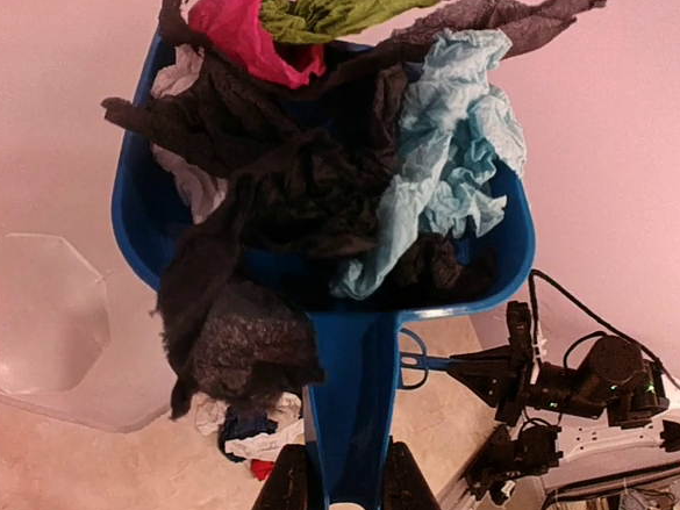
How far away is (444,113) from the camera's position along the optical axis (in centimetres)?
9.2

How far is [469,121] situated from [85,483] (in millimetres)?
381

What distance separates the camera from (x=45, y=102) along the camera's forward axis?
0.206 m

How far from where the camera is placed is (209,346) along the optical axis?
0.068 metres

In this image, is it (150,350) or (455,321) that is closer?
(150,350)

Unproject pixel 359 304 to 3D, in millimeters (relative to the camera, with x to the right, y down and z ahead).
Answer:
(5, 13, 103)

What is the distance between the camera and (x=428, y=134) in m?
0.092

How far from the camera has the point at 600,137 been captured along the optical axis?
685 mm

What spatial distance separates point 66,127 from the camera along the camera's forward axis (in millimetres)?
236

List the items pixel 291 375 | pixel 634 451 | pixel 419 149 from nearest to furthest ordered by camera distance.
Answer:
pixel 291 375
pixel 419 149
pixel 634 451

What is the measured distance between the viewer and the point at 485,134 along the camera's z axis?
0.100 metres

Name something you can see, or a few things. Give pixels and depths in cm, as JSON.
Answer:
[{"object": "blue plastic dustpan", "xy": [349, 373], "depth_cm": 8.8}]

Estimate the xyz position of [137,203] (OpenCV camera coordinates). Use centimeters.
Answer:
(-5.0, -1.3, 9.2)

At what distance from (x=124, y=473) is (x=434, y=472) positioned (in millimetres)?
464

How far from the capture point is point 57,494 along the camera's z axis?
0.245m

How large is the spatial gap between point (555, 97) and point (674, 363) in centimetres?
60.4

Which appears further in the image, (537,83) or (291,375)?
(537,83)

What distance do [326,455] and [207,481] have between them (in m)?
0.342
